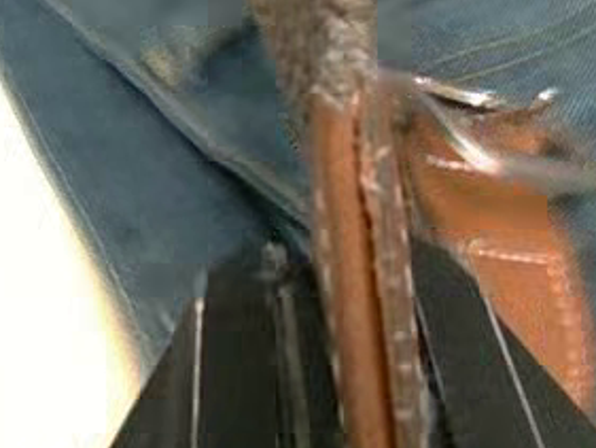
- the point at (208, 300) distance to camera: 71 millimetres
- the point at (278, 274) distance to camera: 73 millimetres
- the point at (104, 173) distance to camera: 183 millimetres
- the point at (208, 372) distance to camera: 65 millimetres
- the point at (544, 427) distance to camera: 63 millimetres
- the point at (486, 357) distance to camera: 67 millimetres
